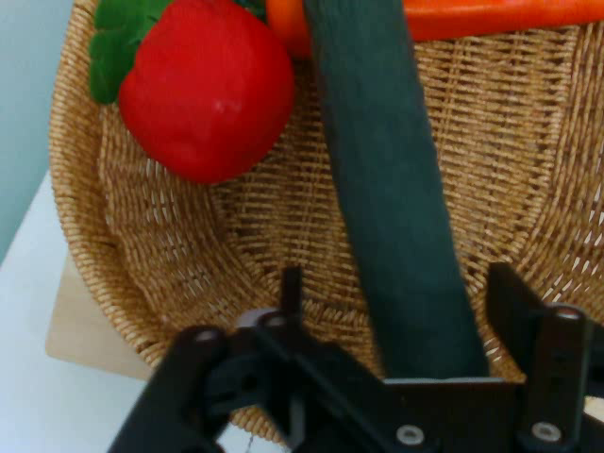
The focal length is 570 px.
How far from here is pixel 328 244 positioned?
0.942ft

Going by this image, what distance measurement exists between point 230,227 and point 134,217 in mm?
49

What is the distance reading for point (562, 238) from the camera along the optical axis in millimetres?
266

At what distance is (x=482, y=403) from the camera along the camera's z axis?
0.114 meters

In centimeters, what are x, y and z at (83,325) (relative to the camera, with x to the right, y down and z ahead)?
(-11.4, 5.2, 30.0)

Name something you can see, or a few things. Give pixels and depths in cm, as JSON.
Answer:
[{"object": "cucumber", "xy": [387, 188], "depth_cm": 18.4}, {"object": "tightly woven basket floor", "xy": [114, 274], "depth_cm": 24.8}]

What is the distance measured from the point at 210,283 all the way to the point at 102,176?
0.234ft

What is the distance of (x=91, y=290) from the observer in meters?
0.237

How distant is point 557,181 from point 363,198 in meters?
0.131

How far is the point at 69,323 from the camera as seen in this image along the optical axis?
0.987 ft

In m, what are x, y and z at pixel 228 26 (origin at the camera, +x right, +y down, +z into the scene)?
(-0.030, -0.081, 0.234)

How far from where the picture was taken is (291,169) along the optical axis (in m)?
0.294

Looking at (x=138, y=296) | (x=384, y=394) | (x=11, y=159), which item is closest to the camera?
(x=384, y=394)

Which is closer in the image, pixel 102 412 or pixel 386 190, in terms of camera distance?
pixel 386 190

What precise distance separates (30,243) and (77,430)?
0.103 meters

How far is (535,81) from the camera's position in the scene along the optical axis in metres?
0.279

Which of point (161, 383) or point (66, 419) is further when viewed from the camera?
point (66, 419)

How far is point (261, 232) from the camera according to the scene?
0.293 m
